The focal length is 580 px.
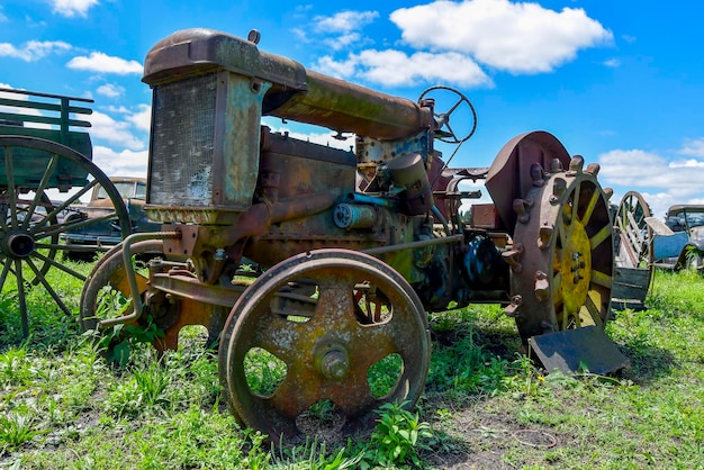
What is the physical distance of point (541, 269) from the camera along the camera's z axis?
4242 mm

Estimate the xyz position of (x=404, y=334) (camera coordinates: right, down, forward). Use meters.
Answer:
(0.28, 0.53, 3.13)

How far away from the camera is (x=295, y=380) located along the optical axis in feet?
9.48

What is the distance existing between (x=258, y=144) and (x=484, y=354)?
8.32 feet

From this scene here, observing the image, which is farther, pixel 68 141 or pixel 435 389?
pixel 68 141

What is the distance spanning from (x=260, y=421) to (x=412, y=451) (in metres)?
0.74

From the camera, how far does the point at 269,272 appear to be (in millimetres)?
2830

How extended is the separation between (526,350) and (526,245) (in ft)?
2.72

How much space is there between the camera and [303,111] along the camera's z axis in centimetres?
391

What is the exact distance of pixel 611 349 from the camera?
4324 mm

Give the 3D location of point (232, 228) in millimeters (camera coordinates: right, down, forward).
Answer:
(-696, -36, 3385)

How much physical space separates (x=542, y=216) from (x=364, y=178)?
1560 millimetres

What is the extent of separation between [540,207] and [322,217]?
1.73m

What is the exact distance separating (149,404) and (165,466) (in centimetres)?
72

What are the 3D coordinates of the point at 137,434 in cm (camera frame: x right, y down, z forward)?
(-104, 97, 284)

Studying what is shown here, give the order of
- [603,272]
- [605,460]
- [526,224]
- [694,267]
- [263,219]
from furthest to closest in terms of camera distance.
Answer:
1. [694,267]
2. [603,272]
3. [526,224]
4. [263,219]
5. [605,460]

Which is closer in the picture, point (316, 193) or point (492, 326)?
point (316, 193)

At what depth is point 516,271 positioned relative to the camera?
4.36m

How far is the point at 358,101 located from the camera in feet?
13.6

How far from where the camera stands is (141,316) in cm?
395

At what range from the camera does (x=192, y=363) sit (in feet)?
12.2

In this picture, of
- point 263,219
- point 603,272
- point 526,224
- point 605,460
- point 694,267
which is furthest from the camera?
point 694,267

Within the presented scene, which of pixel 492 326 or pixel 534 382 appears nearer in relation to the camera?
pixel 534 382
